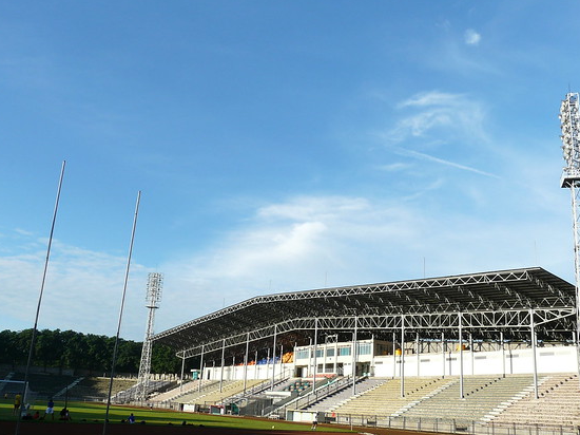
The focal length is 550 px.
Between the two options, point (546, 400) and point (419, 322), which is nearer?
point (546, 400)

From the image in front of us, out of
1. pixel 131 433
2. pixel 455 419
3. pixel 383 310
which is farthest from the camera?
pixel 383 310

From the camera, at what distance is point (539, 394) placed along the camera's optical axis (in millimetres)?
55236

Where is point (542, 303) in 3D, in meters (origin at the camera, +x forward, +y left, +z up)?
(58.29, -26.94, -9.18)

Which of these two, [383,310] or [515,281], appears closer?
[515,281]

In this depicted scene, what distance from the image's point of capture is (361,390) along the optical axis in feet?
248

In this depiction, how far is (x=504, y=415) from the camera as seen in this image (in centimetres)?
5289

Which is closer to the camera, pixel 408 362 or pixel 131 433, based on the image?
pixel 131 433

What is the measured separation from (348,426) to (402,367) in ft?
39.8

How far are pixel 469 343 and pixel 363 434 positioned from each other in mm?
33339

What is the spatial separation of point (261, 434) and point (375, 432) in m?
12.3

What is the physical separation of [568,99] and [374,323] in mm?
38859

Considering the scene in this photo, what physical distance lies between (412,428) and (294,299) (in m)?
28.6

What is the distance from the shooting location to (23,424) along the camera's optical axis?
40491 millimetres

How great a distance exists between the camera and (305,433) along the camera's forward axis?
46091 millimetres

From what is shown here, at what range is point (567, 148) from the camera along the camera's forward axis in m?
50.8

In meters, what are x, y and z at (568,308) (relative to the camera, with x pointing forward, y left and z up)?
(54.91, -28.06, -9.19)

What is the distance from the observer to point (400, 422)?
2160 inches

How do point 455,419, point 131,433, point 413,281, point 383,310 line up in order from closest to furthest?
point 131,433, point 455,419, point 413,281, point 383,310

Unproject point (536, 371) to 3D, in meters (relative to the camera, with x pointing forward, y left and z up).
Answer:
(57.11, -25.75, -16.06)

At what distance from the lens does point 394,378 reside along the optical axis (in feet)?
250

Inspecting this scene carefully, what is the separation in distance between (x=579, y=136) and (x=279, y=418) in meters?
50.1

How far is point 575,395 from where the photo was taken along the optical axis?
51.3 meters
